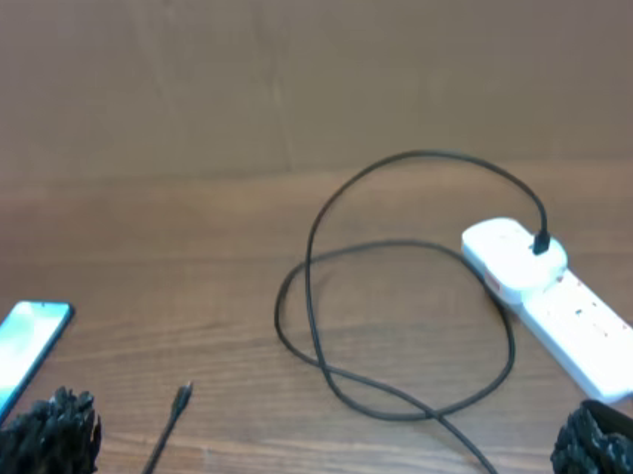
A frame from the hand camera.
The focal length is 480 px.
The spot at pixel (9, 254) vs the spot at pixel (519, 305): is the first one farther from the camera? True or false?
true
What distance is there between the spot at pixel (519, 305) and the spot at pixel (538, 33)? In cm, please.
around 30.3 centimeters
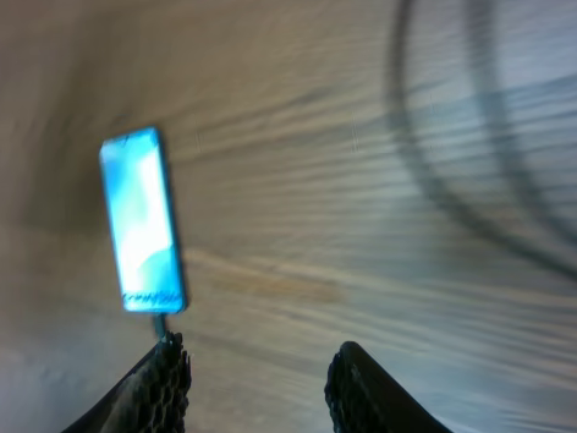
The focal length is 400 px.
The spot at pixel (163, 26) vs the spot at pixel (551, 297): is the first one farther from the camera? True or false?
true
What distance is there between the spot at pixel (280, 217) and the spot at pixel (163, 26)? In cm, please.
around 18.8 centimeters
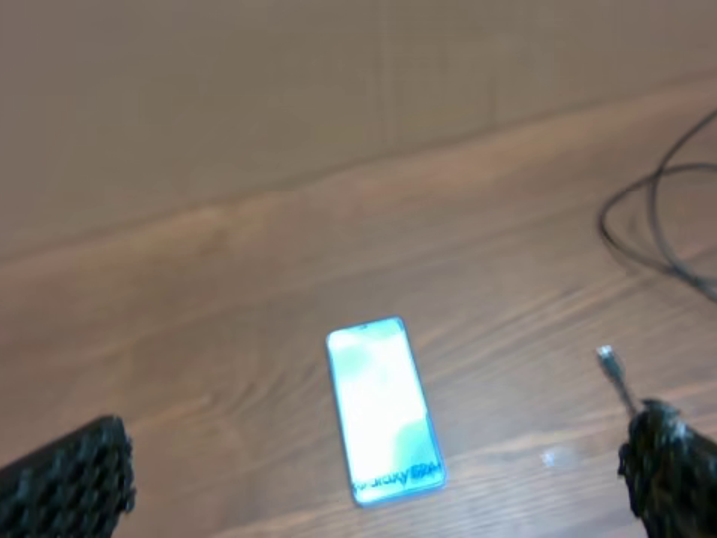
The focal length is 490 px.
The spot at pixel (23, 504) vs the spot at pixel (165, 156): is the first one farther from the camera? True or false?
false
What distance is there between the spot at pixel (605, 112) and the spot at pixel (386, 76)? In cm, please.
around 30.9 centimeters
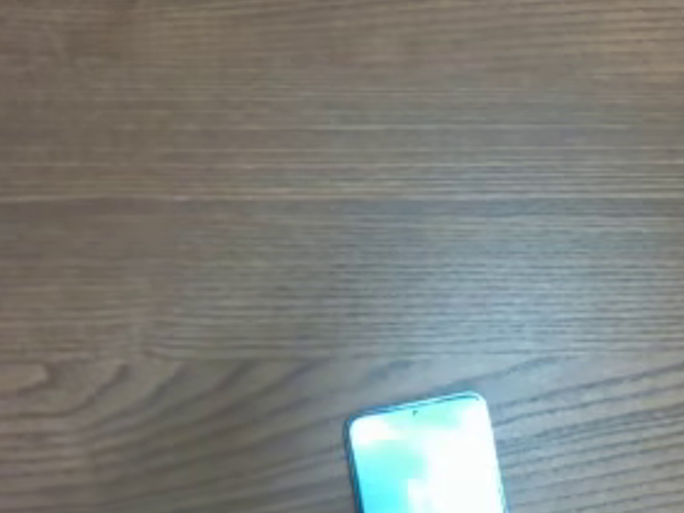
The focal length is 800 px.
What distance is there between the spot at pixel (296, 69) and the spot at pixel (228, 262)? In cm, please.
around 12.1 centimeters
